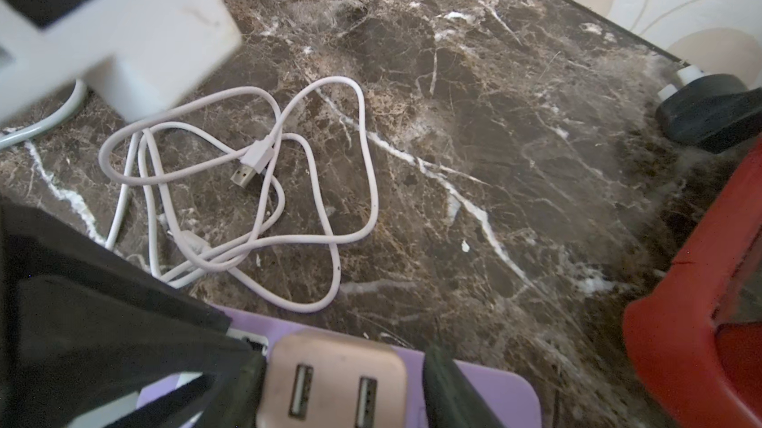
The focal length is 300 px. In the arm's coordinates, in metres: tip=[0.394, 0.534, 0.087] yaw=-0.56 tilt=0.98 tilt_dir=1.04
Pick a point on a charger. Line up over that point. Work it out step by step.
Charger: pixel (332, 396)
Going straight down, the gripper lands at: (347, 364)
Error right in the picture: about -0.004 m
Error up in the picture: about -0.007 m
Picture right, in the arm's axes = (cos(yaw), sin(yaw)) = (cos(-0.56), sin(-0.56)) = (0.847, -0.531)
Picture up, in the arm's axes = (-sin(yaw), cos(yaw)) = (0.531, 0.847)
Move = error right * picture right + error up * picture up = -0.004 * (0.847, -0.531) + (-0.007) * (0.531, 0.847) = (-0.007, -0.004) m
Target = tip + move = (0.394, 0.534) + (-0.007, -0.004) = (0.387, 0.530) m
Distance to move = sqrt((-0.007)^2 + (-0.004)^2) = 0.008 m
Lined up before the move (within 0.02 m)? 0.008 < 0.02, so yes
